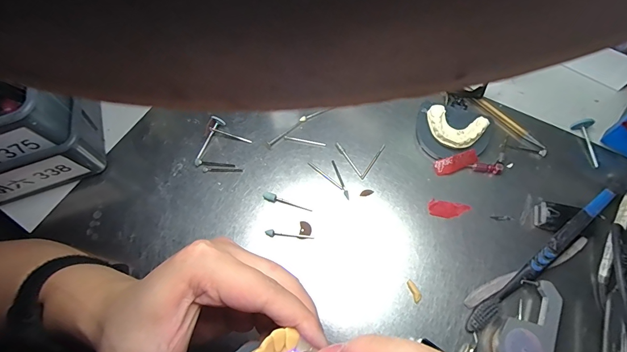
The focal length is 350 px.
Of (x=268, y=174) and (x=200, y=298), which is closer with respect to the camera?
(x=200, y=298)

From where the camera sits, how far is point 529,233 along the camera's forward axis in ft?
0.998

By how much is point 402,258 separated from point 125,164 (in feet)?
0.942

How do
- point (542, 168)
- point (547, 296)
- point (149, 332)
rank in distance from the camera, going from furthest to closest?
point (542, 168)
point (547, 296)
point (149, 332)

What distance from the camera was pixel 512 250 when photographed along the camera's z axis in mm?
299

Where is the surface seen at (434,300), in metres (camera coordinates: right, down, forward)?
(0.101, 0.104, 0.287)

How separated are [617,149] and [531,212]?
109 mm

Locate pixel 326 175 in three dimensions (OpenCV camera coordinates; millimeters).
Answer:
(13, 0, 337)

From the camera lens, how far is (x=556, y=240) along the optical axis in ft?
0.927

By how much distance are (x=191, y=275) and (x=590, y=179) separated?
13.99 inches

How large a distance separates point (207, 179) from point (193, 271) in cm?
17.4

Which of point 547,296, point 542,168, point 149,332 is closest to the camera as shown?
point 149,332

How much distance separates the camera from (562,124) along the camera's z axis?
1.150 feet

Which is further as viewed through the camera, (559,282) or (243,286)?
(559,282)

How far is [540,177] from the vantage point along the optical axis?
1.063ft

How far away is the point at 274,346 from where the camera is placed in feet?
0.551

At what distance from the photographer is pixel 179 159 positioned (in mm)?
350

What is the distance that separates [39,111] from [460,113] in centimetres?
36.2

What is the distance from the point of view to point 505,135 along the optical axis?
0.342 metres

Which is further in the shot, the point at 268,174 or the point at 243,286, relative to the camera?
the point at 268,174

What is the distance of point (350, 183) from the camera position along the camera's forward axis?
1.086ft

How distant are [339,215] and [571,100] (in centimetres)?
27.8

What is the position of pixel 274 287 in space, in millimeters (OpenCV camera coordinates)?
(-21, 58, 181)
